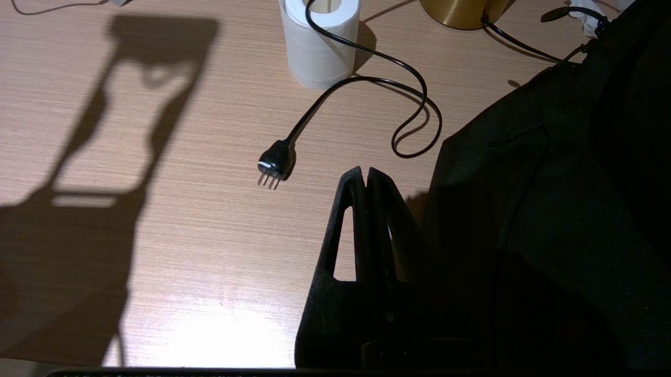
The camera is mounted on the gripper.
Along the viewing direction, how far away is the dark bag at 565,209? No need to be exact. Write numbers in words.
twenty-two centimetres
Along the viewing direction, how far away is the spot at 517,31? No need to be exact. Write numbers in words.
forty-six centimetres
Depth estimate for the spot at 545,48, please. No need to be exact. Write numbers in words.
forty-five centimetres
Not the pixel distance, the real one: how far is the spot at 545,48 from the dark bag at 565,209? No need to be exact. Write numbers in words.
thirty-four centimetres
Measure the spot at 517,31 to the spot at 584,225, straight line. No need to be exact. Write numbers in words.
thirty-seven centimetres
